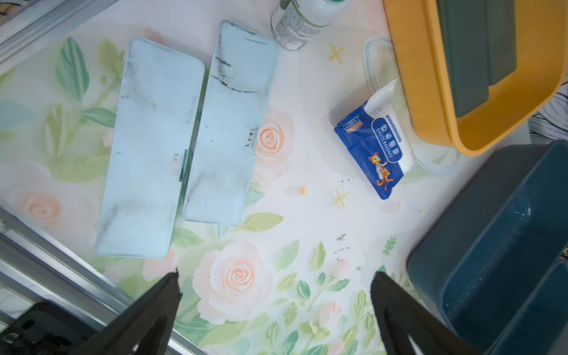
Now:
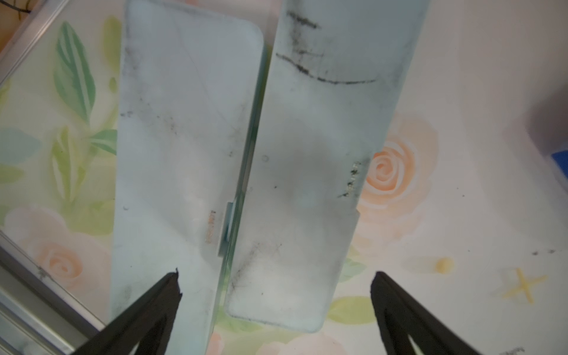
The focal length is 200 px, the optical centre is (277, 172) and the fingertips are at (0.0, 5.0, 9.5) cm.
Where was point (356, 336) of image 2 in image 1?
[263, 239]
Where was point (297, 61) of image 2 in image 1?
[221, 79]
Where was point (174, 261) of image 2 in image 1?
[150, 186]
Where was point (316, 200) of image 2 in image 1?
[233, 148]
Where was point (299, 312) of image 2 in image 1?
[226, 213]
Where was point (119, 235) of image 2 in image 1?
[112, 170]
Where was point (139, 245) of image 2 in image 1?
[126, 176]
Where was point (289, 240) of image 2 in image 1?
[220, 170]
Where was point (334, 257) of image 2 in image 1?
[244, 179]
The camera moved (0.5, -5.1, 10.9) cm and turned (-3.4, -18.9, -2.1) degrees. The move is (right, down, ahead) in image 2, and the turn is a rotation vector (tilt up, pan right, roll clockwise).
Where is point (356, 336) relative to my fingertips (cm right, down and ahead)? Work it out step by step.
Same point in image 1: (263, 239)
Lens distortion: small
Without the rotation = (263, 239) rotated by (3.4, 18.9, 2.1) degrees = (328, 228)
Parallax in y = 228 - 336 = -108 px
Pixels from centre = 228 - 172 = 56 px
Depth = (focal length * move down - pixels from centre * move ahead) / parallax = (200 * (-5.1) - 56 * 10.9) / (-108) = (-1020 - 610.4) / (-108) = -1630.4 / (-108) = 15.1 cm
Right of the camera: about 6.0 cm
Down from the camera: about 11.7 cm
From the fingertips = (right, down, depth) - fingertips = (6.0, 11.7, 15.1) - (0.0, 5.0, 9.5) = (6.0, 6.7, 5.6) cm
Between the fingers? no
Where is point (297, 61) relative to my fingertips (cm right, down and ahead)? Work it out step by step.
Same point in image 1: (221, 79)
Lens distortion: small
Without the rotation = (221, 79) rotated by (3.4, 18.9, 2.1) degrees = (291, 67)
Parallax in x = 291 - 297 = -6 px, too small to triangulate
Depth by eye: about 9.3 cm
Right of the camera: about 0.9 cm
Down from the camera: about -4.9 cm
From the fingertips = (right, down, depth) - fingertips = (0.9, -4.9, 9.3) - (0.0, 5.0, 9.5) = (0.9, -9.9, -0.2) cm
Between the fingers? no
